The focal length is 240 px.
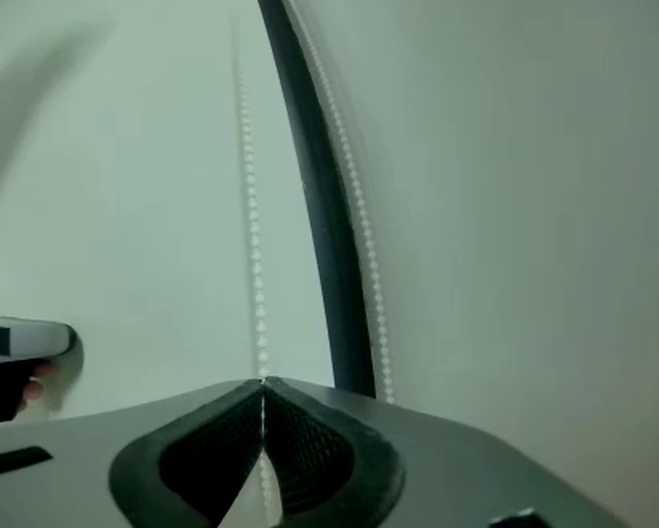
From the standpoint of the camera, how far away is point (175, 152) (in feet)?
0.574

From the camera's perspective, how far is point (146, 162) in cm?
16.7

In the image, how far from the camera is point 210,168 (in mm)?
179

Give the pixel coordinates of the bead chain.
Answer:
[250, 224]

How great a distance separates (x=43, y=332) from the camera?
0.277 ft

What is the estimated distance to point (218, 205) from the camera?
17.6cm
